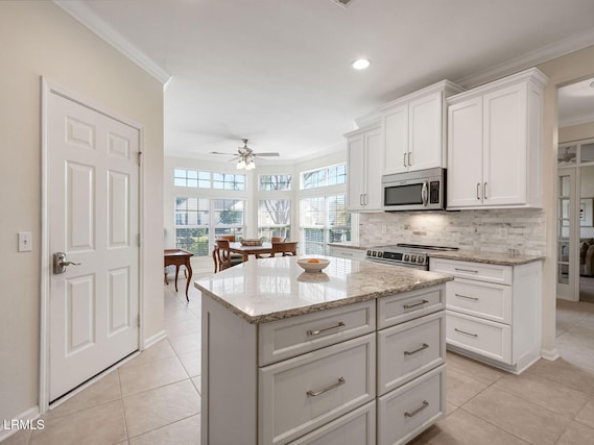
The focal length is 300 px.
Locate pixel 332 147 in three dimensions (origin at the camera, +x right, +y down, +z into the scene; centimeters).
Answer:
(76, -161, 637)

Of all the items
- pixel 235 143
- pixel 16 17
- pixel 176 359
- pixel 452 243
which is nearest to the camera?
pixel 16 17

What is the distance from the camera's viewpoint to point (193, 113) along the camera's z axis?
4222 millimetres

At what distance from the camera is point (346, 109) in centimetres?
412

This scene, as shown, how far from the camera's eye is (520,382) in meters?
2.32

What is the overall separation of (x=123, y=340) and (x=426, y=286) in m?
2.49

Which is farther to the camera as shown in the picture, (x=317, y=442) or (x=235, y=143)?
(x=235, y=143)

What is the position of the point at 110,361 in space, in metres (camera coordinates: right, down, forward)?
(-1.53, 1.13, 2.43)

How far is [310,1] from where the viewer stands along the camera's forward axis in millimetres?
2051

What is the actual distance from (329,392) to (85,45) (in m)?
2.80

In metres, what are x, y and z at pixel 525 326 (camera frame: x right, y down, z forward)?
(1.94, 0.88, 2.54)

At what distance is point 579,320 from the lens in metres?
3.73

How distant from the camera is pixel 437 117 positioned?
10.1ft

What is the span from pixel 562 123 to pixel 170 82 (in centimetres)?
558

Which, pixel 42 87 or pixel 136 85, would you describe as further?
pixel 136 85

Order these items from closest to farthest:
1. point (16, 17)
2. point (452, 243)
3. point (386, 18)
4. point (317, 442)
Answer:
point (317, 442)
point (16, 17)
point (386, 18)
point (452, 243)

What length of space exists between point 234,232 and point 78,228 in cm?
536

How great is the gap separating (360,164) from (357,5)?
2228 millimetres

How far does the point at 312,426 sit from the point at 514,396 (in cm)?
181

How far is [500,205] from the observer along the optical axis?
2.69 meters

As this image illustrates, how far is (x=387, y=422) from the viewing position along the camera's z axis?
1.47 meters

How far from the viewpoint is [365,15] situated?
2.17 m

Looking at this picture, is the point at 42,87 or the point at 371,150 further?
the point at 371,150
